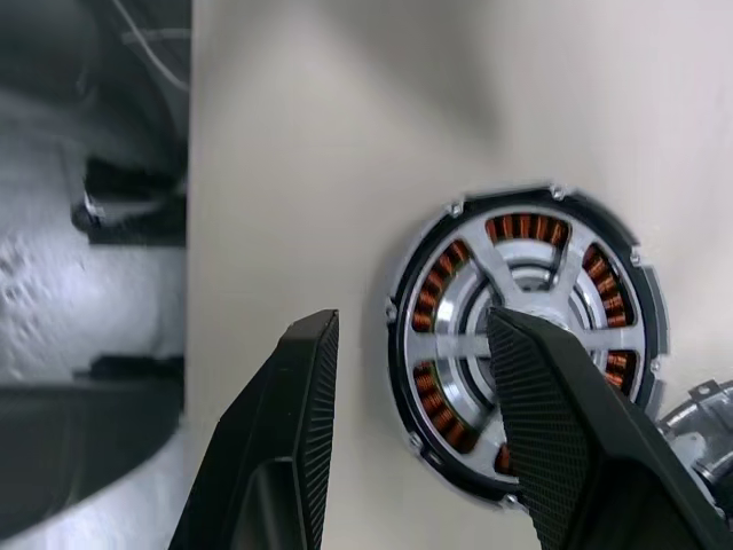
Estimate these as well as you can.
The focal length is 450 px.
- Does the surface at (x=627, y=297) fall at a range of less than 30 centimeters from the camera? Write 1 for yes and 0 for no.
- 1
- Is the surface at (x=212, y=103) nearer the camera than the surface at (x=505, y=337), or is it the reverse?
- The surface at (x=505, y=337)
- How much distance lies between the surface at (x=441, y=235) and the surface at (x=505, y=337), point to point? (in centimeters)
- Approx. 5.4 centimeters
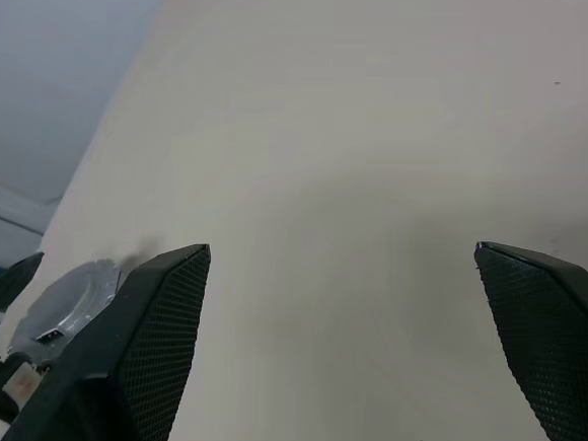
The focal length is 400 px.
- Does the surface at (x=132, y=236) fall at a range of less than 16 centimeters from the camera? Write 1 for yes and 0 for no.
- 0
- Is the surface at (x=28, y=378) nearer the camera than the surface at (x=155, y=419), or is it the reverse?
- The surface at (x=155, y=419)
- How much distance lies between the surface at (x=173, y=350) and the surface at (x=38, y=256), point to point? (in centimeters)
- Approx. 31.9 centimeters
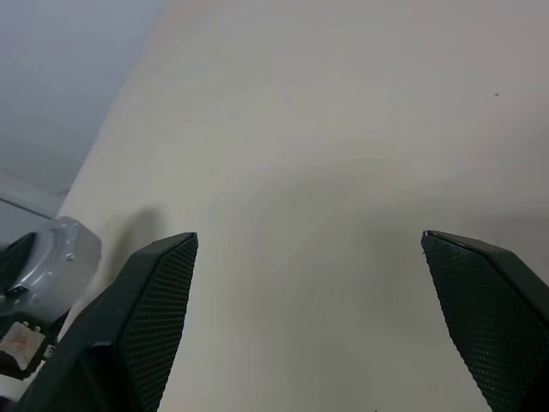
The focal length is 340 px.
- Does the surface at (x=525, y=375) fall at a range of less than 9 centimeters from the camera? Write 1 for yes and 0 for no.
- 1
- Is the surface at (x=480, y=288) nearer the camera than the surface at (x=33, y=82), or is it the reverse?
- The surface at (x=480, y=288)
- How much distance lies between the surface at (x=493, y=301) and the surface at (x=33, y=82), point to point? (in centimeters)
- Approx. 122.0 centimeters
